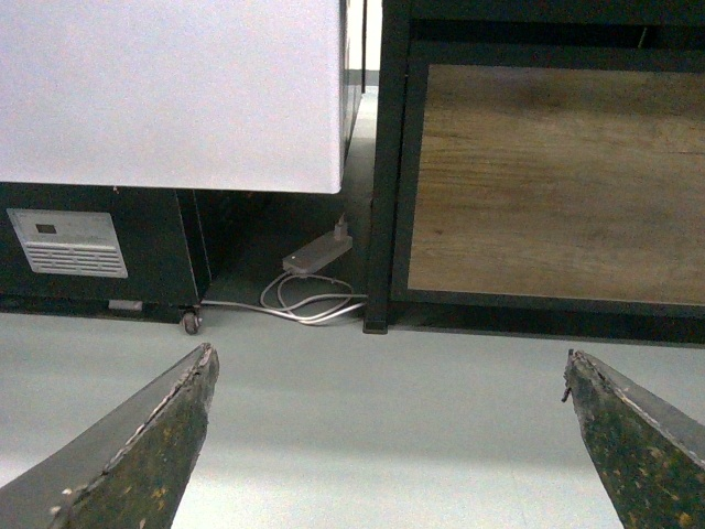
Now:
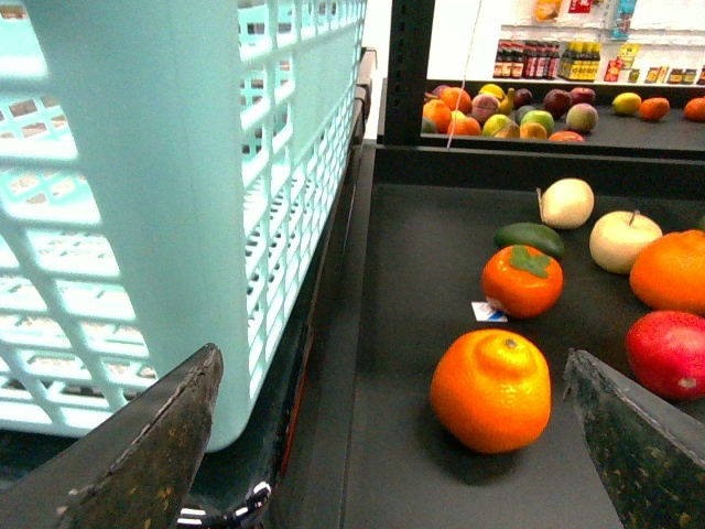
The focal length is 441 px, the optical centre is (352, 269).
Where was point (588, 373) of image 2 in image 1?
on the gripper
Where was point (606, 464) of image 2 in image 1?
on the gripper
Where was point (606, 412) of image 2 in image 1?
on the gripper
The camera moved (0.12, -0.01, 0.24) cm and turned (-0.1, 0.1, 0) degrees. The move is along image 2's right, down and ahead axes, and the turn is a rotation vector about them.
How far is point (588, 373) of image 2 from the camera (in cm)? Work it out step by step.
Same point in image 1: it moves with the camera, so can't triangulate
Estimated depth ≈ 9.1 cm
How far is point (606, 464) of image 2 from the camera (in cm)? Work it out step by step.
Same point in image 1: it moves with the camera, so can't triangulate
Estimated depth ≈ 8.6 cm
